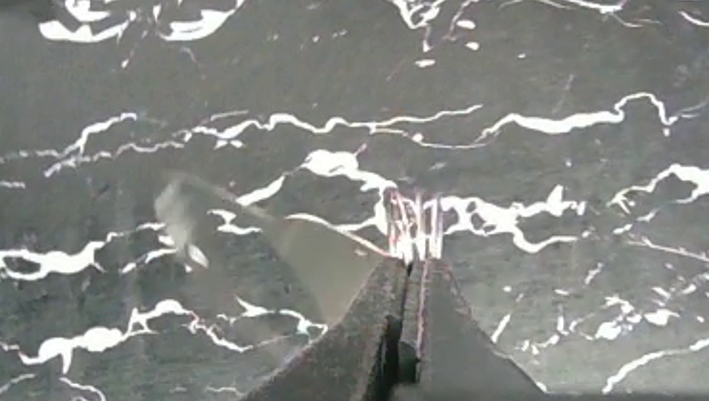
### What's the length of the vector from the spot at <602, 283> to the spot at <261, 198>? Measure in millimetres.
142 millimetres

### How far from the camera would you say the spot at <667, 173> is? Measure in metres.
0.347 metres

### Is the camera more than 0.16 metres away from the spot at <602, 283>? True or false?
true

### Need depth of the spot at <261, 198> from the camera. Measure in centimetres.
34.2 centimetres

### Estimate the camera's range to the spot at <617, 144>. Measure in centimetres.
35.3 centimetres

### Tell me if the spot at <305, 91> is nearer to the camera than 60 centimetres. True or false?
true

